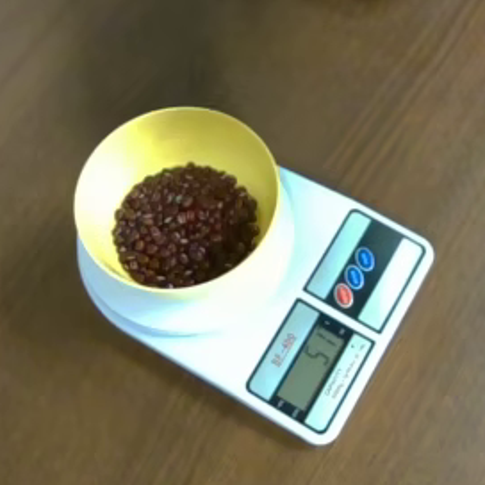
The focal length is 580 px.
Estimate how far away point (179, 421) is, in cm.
37.5
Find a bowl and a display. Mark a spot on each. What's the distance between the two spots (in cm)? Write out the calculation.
Bowl: at (179, 136), depth ≈ 36.0 cm
Display: at (318, 355), depth ≈ 36.1 cm
Gap across the image ≈ 16.1 cm
Depth gap = 36.1 − 36.0 = 0.1 cm
Total distance = √(gap across the image² + depth gap²) = √(16.1² + 0.1²) = 16.1 cm
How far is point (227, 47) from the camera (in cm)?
46.8
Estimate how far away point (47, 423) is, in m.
0.385
